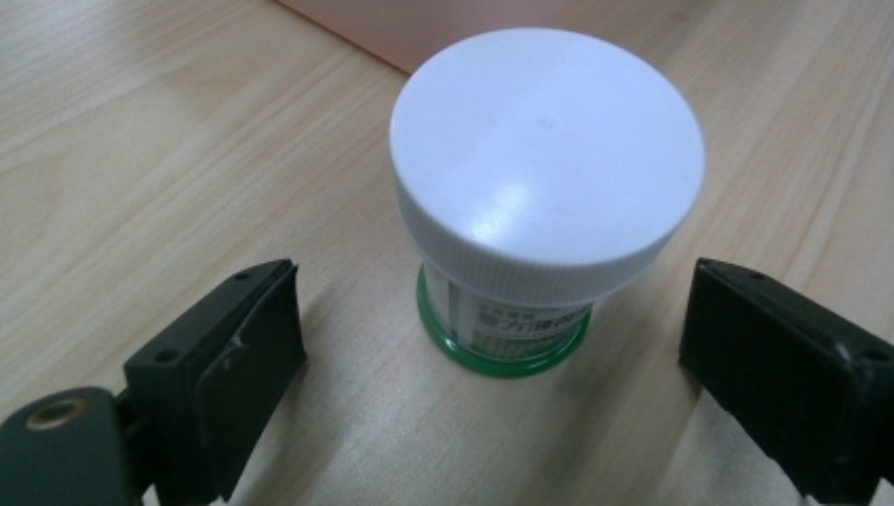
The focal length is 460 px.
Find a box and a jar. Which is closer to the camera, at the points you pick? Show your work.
Box: at (370, 26), depth ≈ 13.7 cm
Jar: at (534, 199), depth ≈ 5.4 cm
Depths: 5.4 < 13.7
Closer: jar
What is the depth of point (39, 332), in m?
0.101
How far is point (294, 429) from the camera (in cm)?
9.2
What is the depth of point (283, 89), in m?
0.137
